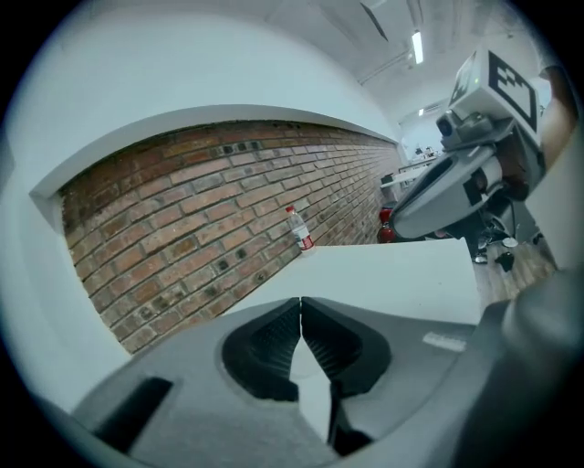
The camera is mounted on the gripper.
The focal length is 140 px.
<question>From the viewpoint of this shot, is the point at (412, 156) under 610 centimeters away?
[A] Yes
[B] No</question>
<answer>A</answer>
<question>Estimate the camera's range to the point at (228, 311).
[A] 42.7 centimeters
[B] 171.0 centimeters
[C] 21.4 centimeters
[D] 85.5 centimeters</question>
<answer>A</answer>
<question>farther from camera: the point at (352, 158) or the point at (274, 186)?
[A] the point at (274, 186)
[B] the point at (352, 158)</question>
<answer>B</answer>
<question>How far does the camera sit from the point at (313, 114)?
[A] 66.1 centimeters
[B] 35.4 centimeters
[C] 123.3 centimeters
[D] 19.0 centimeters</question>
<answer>A</answer>
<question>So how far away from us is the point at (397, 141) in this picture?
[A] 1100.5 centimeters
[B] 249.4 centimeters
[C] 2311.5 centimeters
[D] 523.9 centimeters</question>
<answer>B</answer>
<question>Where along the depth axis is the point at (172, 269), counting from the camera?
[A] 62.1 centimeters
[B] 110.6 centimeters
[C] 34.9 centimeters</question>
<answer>C</answer>
